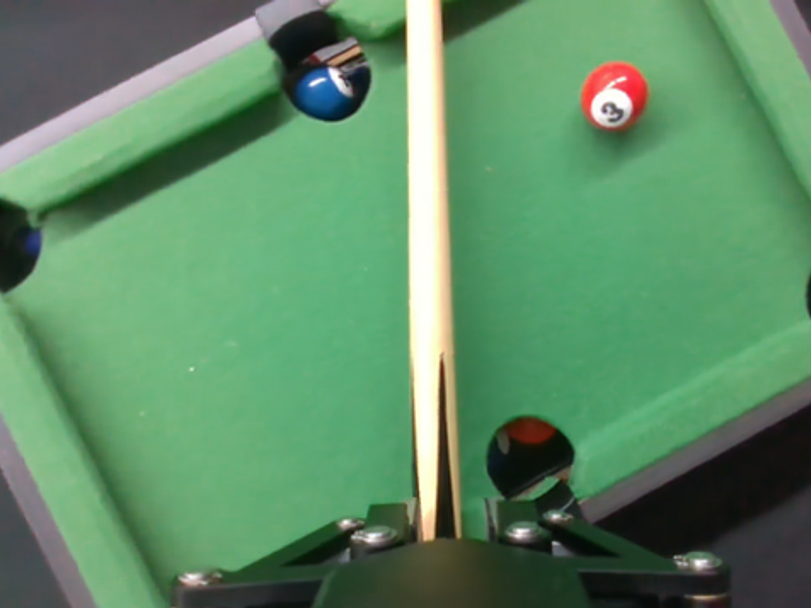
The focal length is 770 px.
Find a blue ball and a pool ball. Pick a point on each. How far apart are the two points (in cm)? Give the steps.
Blue ball: at (326, 96), depth ≈ 30.8 cm
Pool ball: at (617, 87), depth ≈ 28.7 cm
Offset across the image ≈ 11.2 cm
Depth offset = 30.8 − 28.7 = 2.1 cm
Total distance = √(offset across the image² + depth offset²) = √(11.2² + 2.1²) = 11.4 cm
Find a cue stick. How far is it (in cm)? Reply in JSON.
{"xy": [428, 162], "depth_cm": 28.0}
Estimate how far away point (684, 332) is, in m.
0.305
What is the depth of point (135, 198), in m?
0.301
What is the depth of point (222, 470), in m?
0.298
